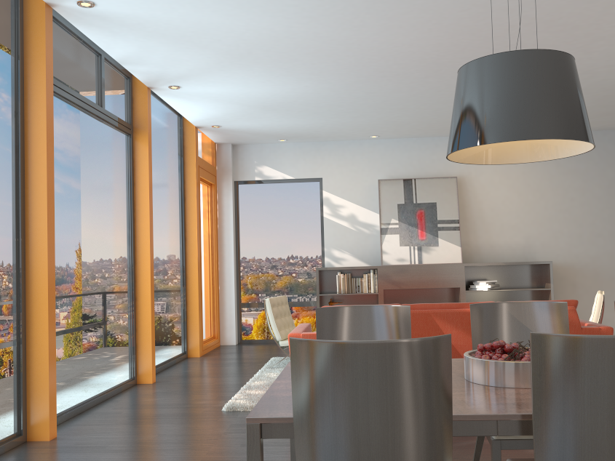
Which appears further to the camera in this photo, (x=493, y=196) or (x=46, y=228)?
(x=493, y=196)

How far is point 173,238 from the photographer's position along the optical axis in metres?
8.39

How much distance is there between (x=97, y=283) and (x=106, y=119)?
1.57 m

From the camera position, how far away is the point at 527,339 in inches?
127

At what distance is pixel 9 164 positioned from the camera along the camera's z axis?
4.55 m

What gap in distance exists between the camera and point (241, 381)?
674 centimetres

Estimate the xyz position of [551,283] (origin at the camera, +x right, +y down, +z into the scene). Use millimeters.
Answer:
(3475, 752, 9103)

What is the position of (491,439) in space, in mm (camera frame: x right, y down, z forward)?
(777, 883, 2692)

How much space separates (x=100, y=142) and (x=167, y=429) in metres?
2.82

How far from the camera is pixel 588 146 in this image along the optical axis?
2.54 metres

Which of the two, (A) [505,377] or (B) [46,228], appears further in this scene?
(B) [46,228]

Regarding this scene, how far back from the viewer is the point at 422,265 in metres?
9.28

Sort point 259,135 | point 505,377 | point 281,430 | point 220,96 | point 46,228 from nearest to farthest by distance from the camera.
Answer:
point 281,430
point 505,377
point 46,228
point 220,96
point 259,135

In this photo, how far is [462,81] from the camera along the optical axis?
2512mm

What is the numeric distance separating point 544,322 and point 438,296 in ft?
20.0

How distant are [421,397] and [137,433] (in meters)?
3.47

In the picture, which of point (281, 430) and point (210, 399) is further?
point (210, 399)

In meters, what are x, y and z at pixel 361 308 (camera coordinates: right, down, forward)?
(0.28, 0.41, 3.33)

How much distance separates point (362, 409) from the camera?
5.80 feet

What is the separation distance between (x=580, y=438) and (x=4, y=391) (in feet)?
12.7

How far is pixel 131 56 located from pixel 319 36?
1761mm

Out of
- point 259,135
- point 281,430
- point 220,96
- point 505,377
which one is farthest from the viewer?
point 259,135

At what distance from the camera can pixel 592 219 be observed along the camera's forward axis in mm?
9764
